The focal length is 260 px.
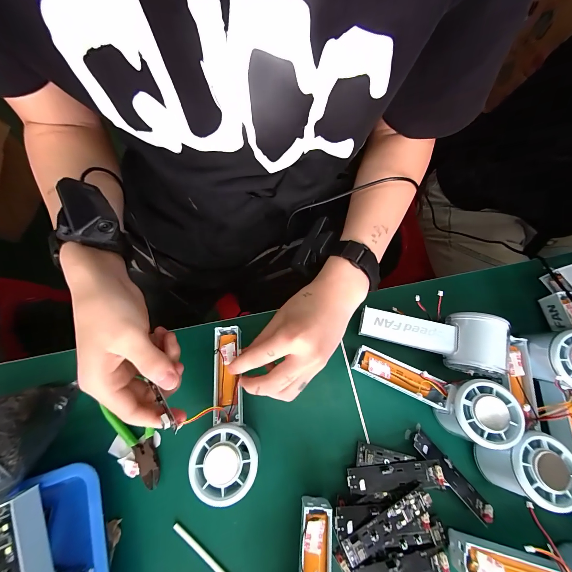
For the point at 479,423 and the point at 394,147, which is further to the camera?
the point at 394,147

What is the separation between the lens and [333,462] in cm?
27.2

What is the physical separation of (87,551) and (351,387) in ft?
0.98

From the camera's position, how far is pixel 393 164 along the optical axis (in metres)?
0.30

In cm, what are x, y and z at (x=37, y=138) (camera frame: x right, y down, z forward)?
(-26.6, -15.7, 27.8)

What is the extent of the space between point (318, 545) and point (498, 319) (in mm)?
278

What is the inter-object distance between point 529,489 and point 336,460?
162mm

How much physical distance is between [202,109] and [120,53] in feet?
0.21

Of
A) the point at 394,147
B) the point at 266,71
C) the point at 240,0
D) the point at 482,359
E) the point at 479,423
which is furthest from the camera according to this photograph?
the point at 394,147

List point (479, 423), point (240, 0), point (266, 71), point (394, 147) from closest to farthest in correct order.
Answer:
point (240, 0), point (266, 71), point (479, 423), point (394, 147)

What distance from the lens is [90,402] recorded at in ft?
0.94

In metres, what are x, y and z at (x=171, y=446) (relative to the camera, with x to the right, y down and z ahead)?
(-0.122, 0.171, 0.278)

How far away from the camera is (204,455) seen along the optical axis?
0.23 meters

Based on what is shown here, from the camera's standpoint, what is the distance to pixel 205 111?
9.16 inches

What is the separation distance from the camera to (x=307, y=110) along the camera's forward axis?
0.731ft

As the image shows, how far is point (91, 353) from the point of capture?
204 millimetres

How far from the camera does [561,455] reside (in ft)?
0.76

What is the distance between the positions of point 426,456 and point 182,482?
25.2cm

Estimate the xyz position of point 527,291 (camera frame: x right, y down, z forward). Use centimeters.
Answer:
(31.7, 0.8, 34.2)

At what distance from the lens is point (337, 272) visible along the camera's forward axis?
0.894 ft

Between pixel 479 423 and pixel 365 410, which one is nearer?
pixel 479 423

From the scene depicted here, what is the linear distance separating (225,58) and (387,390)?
1.128ft

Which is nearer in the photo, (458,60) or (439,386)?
(458,60)
